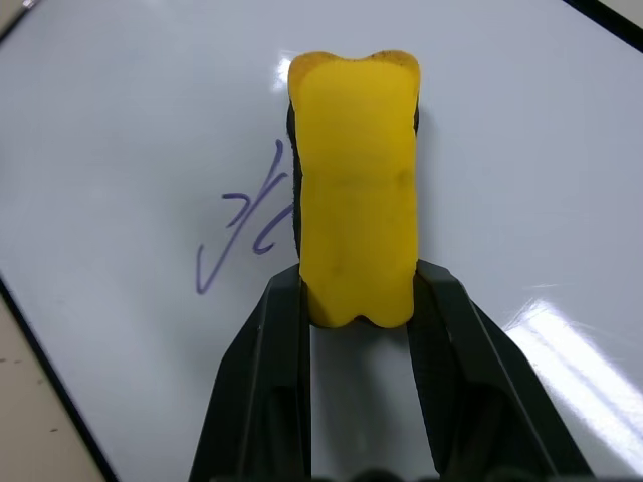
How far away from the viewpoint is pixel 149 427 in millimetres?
134

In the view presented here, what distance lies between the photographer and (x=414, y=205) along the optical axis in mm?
93

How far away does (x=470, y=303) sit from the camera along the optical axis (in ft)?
0.25

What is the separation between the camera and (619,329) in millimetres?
104

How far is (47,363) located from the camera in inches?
5.76

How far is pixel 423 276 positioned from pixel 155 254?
3.89 inches

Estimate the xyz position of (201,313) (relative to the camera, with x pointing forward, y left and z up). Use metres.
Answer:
(0.135, 0.039, -0.025)

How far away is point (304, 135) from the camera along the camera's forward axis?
0.09 metres

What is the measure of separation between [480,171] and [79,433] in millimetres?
160

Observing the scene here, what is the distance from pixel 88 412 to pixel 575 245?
6.59 inches

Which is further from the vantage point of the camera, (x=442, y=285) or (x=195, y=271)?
(x=195, y=271)

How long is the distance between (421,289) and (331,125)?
0.140 feet

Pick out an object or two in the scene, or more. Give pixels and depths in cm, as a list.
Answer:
- eraser (353, 201): 8.9 cm
- dark-blue scribble (239, 223): 13.5 cm

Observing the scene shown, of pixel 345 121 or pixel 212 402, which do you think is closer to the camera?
pixel 212 402

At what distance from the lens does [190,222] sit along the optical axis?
140 millimetres

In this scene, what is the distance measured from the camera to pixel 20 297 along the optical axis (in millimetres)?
153

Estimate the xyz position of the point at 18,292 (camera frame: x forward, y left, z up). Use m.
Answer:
(0.154, 0.117, -0.020)
